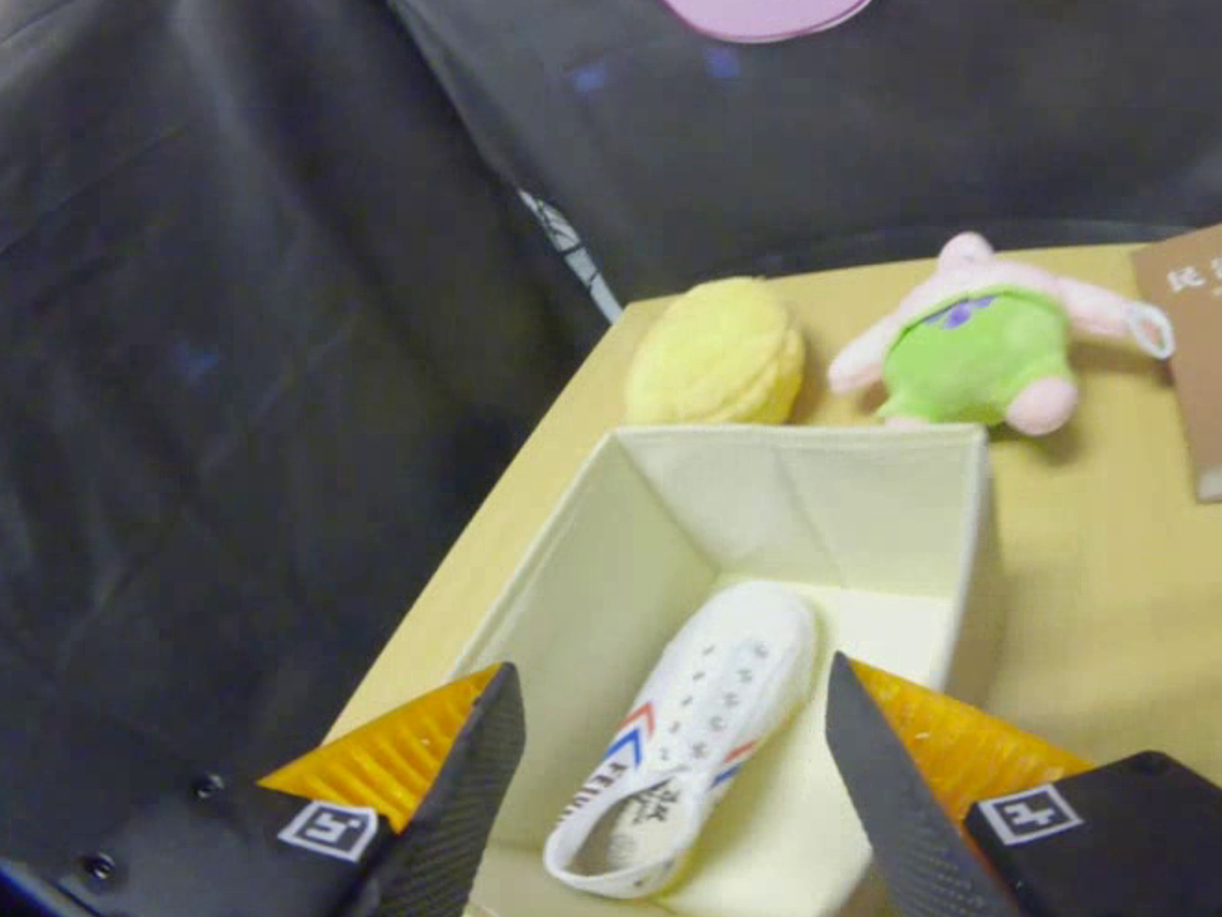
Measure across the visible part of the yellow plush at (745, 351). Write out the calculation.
Actual span ~ 14.0 cm
Edges: (637, 351), (804, 351)
Apparent span = 804 - 637 = 167 px
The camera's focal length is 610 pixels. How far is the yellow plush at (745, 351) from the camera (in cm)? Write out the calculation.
Depth = focal length * actual span / apparent span = 610 * 14.0 / 167 = 51.1 cm
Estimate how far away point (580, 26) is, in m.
0.576
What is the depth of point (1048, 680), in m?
0.263
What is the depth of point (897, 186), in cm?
63.6
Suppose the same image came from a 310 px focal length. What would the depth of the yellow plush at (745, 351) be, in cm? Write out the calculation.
Depth = focal length * actual span / apparent span = 310 * 14.0 / 167 = 26.0 cm
